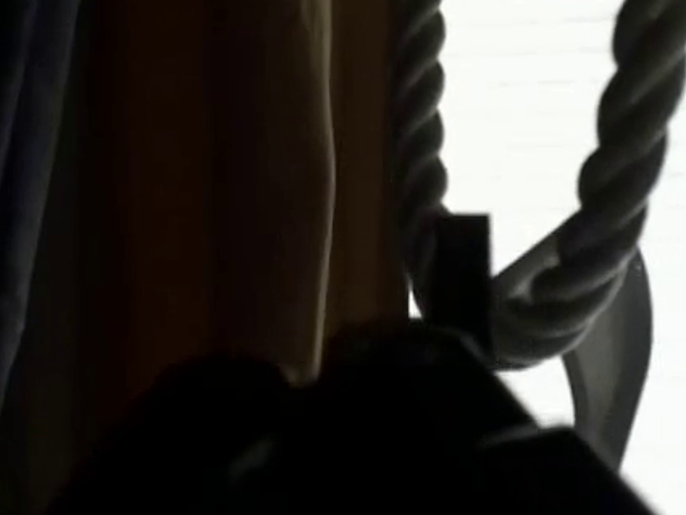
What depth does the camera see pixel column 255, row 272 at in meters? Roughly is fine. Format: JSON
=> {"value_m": 0.72}
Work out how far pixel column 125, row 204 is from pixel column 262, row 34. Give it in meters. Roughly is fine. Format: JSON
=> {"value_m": 0.14}
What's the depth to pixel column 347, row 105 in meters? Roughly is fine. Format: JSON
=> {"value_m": 0.77}
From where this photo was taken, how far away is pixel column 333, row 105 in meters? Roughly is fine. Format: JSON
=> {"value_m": 0.76}
